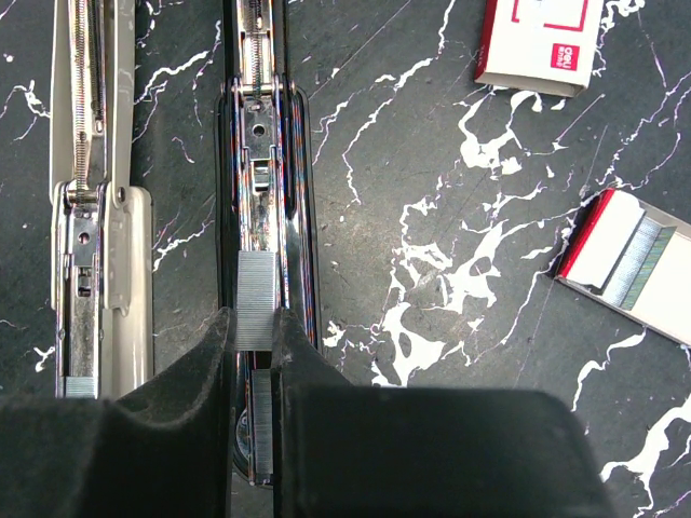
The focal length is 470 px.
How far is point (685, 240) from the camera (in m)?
0.173
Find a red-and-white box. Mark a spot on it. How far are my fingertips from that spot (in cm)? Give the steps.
Where the fingertips would meet: at (257, 319), depth ≈ 14.9 cm
Red-and-white box: at (538, 49), depth ≈ 17.3 cm
Forward = object depth - fingertip depth = 17.3 - 14.9 = 2.4 cm
Right of the fingertips ≈ 10.3 cm
Down from the fingertips ≈ -9.8 cm
Total distance = √(forward² + right² + down²) = √(2.4² + 10.3² + (-9.8)²) = 14.4 cm
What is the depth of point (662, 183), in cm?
18.2
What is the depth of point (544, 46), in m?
0.173
